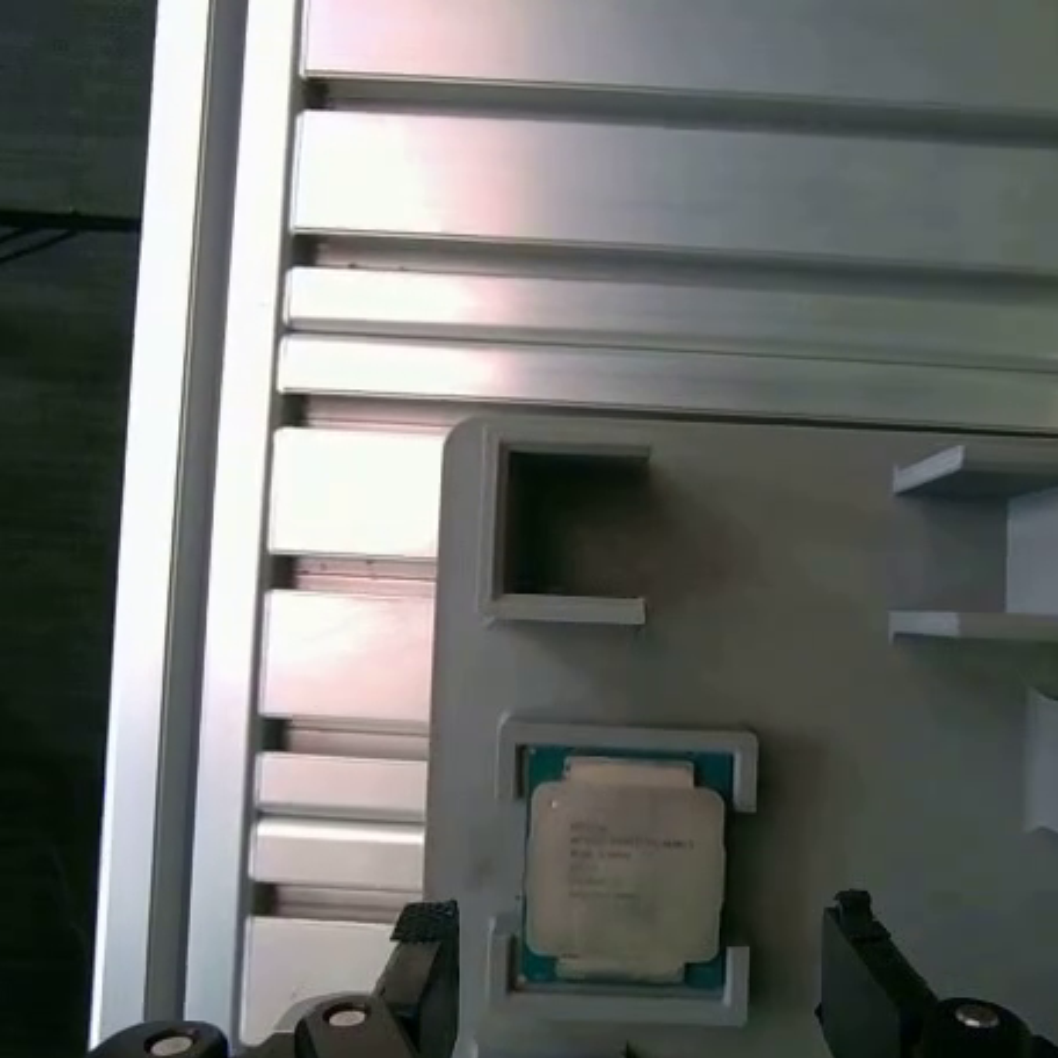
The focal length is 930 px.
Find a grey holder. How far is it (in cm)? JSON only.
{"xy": [1024, 558], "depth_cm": 21.0}
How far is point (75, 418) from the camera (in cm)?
108.9
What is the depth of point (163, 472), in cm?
22.5
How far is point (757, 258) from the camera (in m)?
0.227
